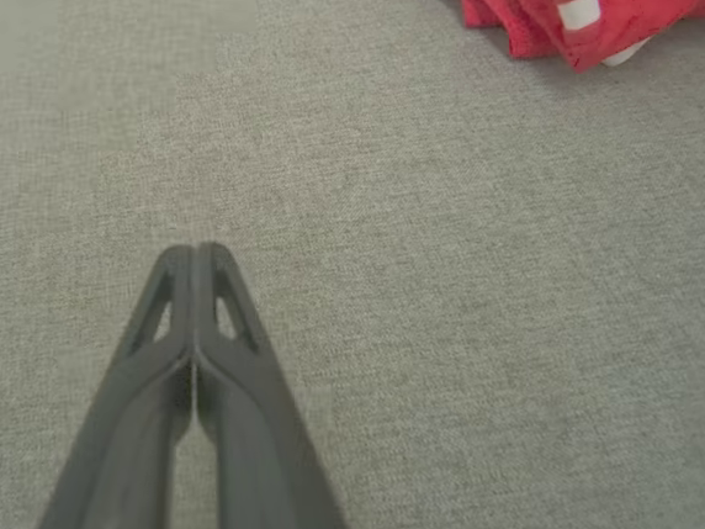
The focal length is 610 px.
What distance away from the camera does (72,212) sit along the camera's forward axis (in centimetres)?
19.0

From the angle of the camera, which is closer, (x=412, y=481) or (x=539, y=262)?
(x=412, y=481)

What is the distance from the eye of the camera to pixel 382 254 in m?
0.186

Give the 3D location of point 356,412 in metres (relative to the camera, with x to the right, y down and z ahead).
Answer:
(0.001, 0.037, 0.157)

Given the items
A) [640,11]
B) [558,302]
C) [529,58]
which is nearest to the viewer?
[558,302]

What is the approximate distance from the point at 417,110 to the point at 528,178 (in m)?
0.047

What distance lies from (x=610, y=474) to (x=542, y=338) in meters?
0.035

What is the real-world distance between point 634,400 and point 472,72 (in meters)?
0.133

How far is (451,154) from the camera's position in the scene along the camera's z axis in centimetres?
21.3

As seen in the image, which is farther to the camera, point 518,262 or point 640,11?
point 640,11

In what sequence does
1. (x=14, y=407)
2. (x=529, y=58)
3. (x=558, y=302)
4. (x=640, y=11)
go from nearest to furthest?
(x=14, y=407) → (x=558, y=302) → (x=640, y=11) → (x=529, y=58)

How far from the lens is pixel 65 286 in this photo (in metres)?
0.172

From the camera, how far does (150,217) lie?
0.625ft

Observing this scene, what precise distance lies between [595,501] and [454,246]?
74 millimetres

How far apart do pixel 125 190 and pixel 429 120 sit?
0.110 metres

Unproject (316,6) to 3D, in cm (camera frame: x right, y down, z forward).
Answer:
(-1.6, -11.8, 27.8)

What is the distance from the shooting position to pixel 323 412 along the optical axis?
15.6cm

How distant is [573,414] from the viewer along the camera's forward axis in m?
0.162

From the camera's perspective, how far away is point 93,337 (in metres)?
0.163

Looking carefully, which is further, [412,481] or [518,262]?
[518,262]

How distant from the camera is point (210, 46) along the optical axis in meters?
0.254

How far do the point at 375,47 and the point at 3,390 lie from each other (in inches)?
7.50

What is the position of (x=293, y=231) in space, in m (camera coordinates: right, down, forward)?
(-0.018, -0.011, 0.190)
